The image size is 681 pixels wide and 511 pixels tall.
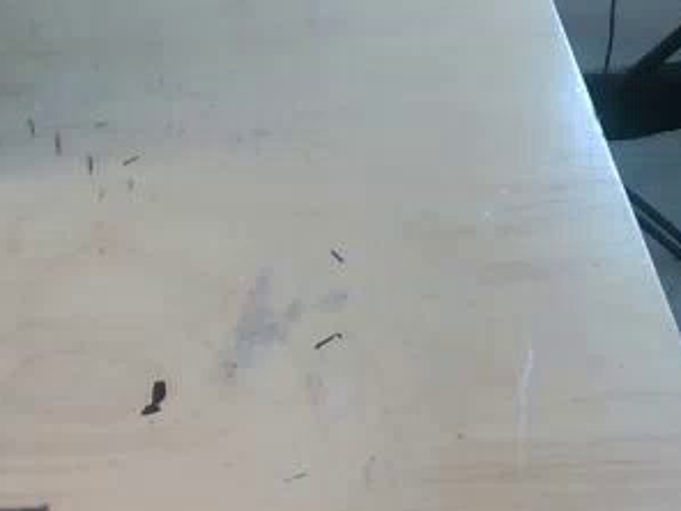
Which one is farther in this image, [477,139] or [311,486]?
[477,139]

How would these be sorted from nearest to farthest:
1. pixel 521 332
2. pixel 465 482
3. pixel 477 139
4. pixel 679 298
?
pixel 465 482 → pixel 521 332 → pixel 477 139 → pixel 679 298

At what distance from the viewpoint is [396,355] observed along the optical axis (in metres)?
0.433

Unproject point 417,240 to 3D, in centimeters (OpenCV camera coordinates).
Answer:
(2.6, -0.5, 46.9)

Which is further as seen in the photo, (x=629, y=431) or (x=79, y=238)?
(x=79, y=238)

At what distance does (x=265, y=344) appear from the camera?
1.440 feet

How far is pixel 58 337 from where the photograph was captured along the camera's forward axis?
1.461ft

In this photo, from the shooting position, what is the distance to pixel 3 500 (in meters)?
0.402

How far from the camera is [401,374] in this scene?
42.8 centimetres

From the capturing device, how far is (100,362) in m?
0.437

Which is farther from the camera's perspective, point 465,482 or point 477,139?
point 477,139

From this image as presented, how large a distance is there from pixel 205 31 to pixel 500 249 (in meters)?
0.165

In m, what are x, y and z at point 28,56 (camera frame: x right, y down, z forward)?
(-0.120, -0.077, 0.548)

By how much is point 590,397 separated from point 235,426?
0.348ft

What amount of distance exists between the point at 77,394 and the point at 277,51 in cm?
17.6

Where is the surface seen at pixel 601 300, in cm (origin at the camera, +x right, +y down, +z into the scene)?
(8.3, 1.4, 44.5)

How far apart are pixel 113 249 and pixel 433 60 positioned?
148mm

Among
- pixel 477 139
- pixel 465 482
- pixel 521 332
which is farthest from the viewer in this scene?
pixel 477 139

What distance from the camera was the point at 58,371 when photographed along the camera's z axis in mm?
435

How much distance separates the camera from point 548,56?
1.758 feet

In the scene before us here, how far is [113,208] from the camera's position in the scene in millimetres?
486

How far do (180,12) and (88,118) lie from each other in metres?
0.071

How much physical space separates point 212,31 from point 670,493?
0.875ft
